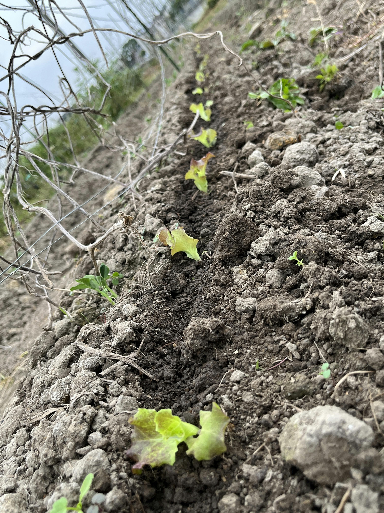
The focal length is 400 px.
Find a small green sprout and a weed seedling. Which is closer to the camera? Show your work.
Small green sprout: pixel (172, 433), depth ≈ 38.8 cm
Weed seedling: pixel (280, 94), depth ≈ 84.2 cm
Comparison: 38.8 < 84.2
Closer to the camera: small green sprout
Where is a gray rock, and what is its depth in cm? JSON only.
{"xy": [324, 442], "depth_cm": 32.2}
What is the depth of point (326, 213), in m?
0.55
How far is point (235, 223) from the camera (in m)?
0.56
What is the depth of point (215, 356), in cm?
46.1
